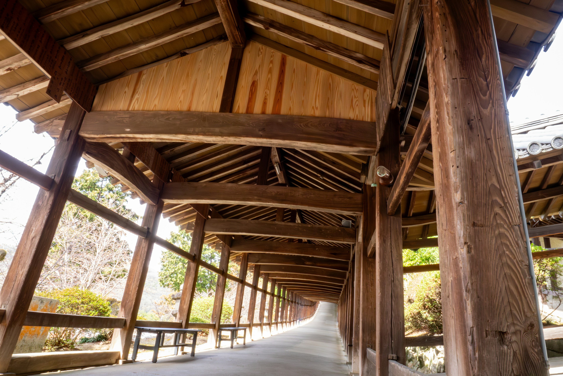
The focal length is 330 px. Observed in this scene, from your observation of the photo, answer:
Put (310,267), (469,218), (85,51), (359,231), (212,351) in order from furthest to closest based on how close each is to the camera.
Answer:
(310,267)
(212,351)
(359,231)
(85,51)
(469,218)

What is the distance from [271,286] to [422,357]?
7.48 metres

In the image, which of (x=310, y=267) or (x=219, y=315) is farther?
(x=310, y=267)

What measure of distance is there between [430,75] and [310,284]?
16.9 m

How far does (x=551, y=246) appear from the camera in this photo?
784 cm

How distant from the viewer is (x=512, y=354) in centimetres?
91

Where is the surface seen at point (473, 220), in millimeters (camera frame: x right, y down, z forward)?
(603, 101, 1049)

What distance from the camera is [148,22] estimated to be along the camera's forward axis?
12.8ft

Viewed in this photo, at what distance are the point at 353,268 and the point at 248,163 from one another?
401 cm

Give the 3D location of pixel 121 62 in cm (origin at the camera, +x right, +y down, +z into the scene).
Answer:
(-201, -158, 420)

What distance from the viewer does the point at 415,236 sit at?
295 inches

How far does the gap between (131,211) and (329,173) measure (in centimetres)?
1095

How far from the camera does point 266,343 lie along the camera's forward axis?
10.0 m

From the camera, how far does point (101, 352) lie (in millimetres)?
4219

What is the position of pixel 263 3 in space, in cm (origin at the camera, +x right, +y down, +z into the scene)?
(-19, -187, 338)

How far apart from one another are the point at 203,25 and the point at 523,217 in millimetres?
4063

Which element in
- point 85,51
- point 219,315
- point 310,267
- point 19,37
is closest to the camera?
point 19,37

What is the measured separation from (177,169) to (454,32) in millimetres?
5484

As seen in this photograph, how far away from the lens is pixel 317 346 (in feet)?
33.6

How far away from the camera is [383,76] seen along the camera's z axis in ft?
9.91

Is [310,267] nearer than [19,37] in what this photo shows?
No

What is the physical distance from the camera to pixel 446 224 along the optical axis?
122 cm

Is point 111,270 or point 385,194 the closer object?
point 385,194
